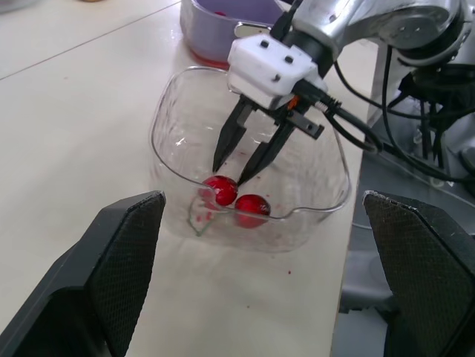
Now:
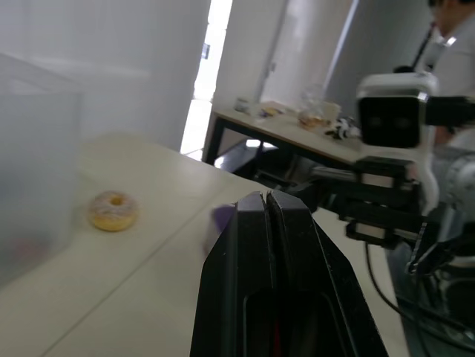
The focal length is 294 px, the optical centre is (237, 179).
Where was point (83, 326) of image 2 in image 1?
[56, 59]
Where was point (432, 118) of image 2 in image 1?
out of view
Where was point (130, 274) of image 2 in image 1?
[103, 33]
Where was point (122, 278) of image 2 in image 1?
[95, 35]
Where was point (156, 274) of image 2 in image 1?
[129, 37]
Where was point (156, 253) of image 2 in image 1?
[131, 23]
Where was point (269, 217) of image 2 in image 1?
on the gripper
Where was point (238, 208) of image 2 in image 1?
on the gripper
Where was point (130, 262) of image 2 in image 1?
[103, 26]
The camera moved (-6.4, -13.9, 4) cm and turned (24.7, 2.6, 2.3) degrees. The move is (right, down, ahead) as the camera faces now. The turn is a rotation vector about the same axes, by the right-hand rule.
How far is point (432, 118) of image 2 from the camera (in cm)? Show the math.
Same point in image 1: out of view, so can't triangulate
Depth ≈ 18.5 cm
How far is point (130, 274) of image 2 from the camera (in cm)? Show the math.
Same point in image 1: (103, 33)
Lens distortion: small
Without the rotation = (103, 33) rotated by (-24.7, -2.6, -2.3) degrees = (98, 174)
Shift in y = 174 - 274 = -100 px
Pixels from centre = 174 - 179 = -5 px
Depth = (focal length × move down - pixels from centre × move ahead) / shift = (294 × (-13.9) - (-5) × 4) / (-100) = (-4086.6 - (-20)) / (-100) = -4066.6 / (-100) = 40.7 cm
